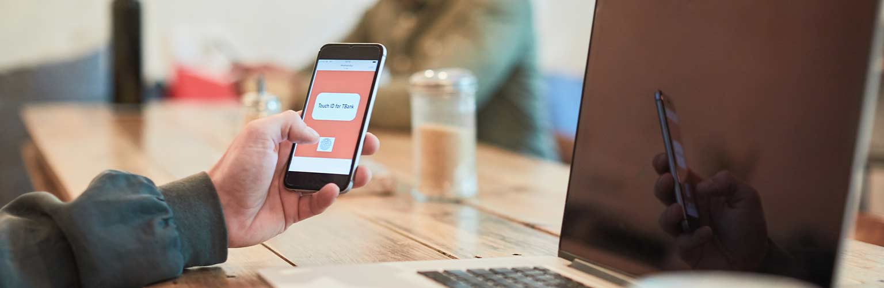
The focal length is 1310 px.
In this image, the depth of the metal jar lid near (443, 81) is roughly 1.396 metres.
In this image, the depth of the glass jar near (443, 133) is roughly 1.387 metres.
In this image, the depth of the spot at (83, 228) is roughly 0.948 metres.
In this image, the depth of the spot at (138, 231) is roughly 0.969 metres.
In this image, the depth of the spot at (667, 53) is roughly 0.970 metres.
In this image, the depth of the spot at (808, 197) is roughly 0.869 metres.
